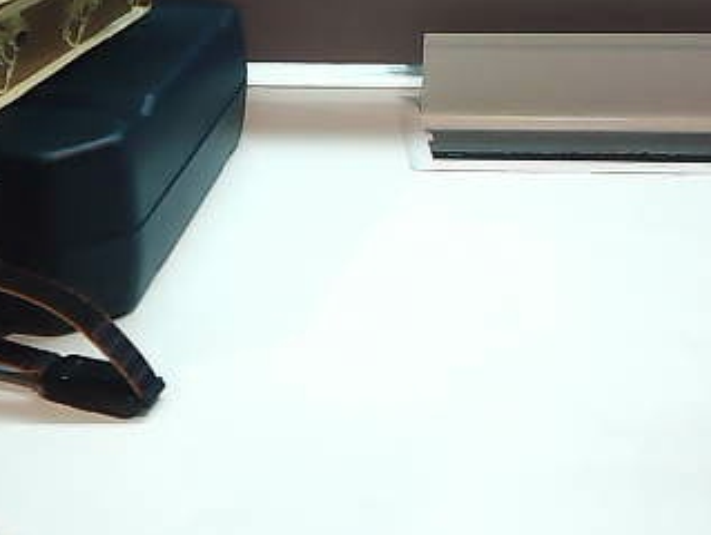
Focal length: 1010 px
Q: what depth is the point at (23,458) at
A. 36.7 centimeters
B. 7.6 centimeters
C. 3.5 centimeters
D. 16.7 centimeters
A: A
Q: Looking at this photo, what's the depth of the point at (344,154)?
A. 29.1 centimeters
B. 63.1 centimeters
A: B
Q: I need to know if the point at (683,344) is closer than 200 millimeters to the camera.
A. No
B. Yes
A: A
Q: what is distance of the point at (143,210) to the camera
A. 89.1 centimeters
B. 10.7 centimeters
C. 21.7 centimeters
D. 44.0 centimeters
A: D
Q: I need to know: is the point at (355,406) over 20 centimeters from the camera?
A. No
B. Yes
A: B
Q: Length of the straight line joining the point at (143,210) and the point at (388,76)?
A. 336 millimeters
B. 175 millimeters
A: A
